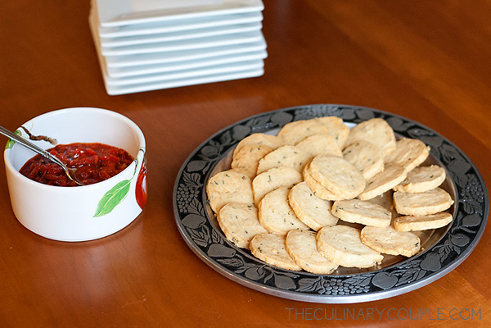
The pewter serving platter at x=343, y=279 is at a depth of 796 mm.
In camera coordinates, the white ceramic bowl at x=79, y=199 has a depth of 810 mm.
By my estimate, the pile of cracker at x=329, y=195 is 859 mm from the camera.
The estimated depth of the white square plate at x=184, y=43 from the camera is 1050 mm.
